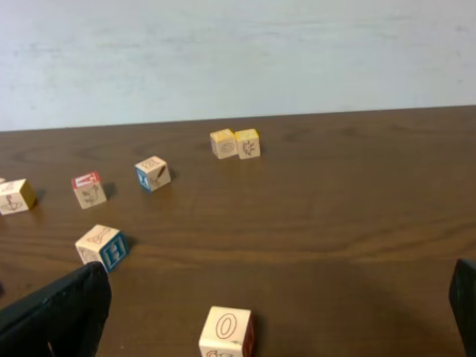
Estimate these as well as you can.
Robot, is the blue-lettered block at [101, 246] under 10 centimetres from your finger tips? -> Nope.
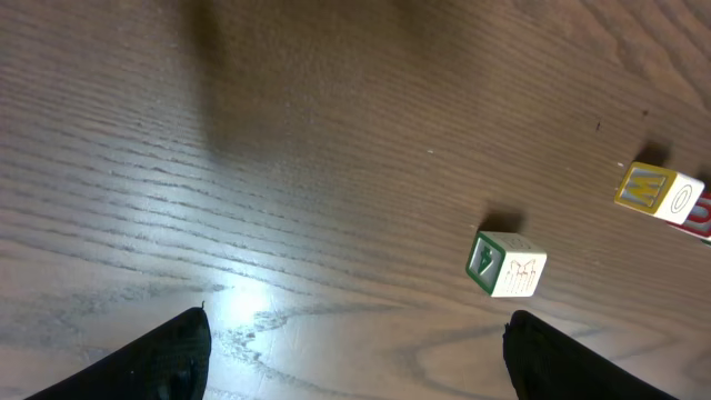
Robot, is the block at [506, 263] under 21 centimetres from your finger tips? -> Yep.
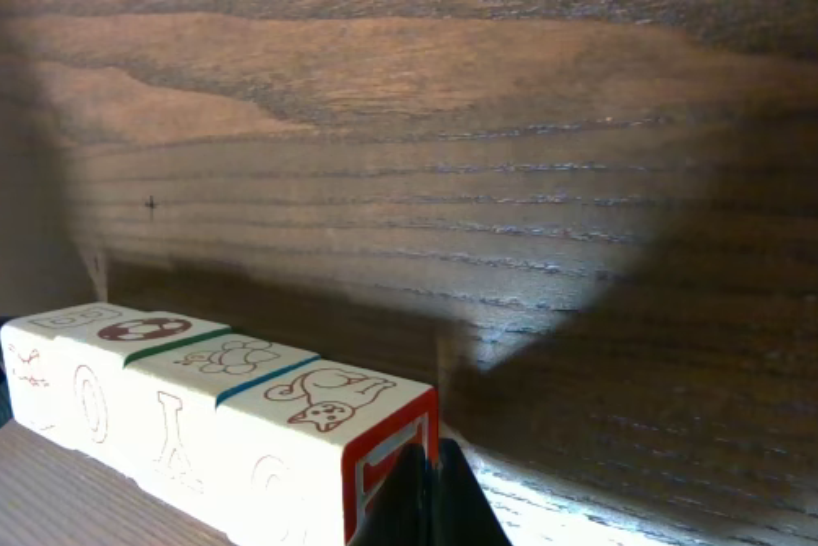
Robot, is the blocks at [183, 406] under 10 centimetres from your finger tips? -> Yep.
